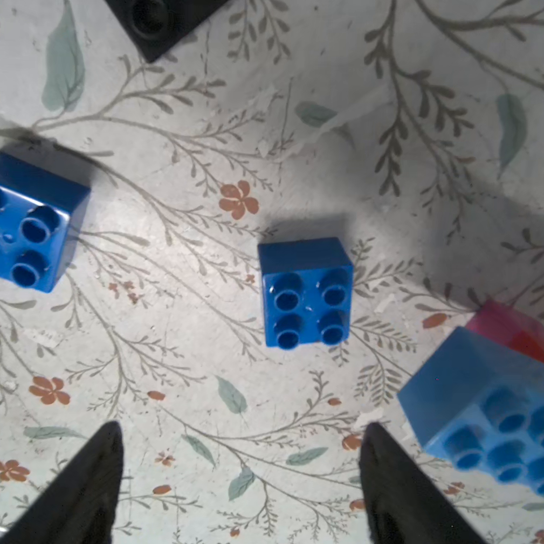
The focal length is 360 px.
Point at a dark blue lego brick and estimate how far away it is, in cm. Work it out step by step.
Location: (307, 267)
Edges: (263, 297), (351, 290)
Span in pixels = √((351 − 263)² + (297 − 290)²) = 88 px
Physical span ≈ 3.1 cm
Depth = focal length × physical span ÷ span in pixels = 360 × 3.1 ÷ 88 = 12.7 cm
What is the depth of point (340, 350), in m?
0.165
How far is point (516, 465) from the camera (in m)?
0.103
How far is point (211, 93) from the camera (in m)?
0.115
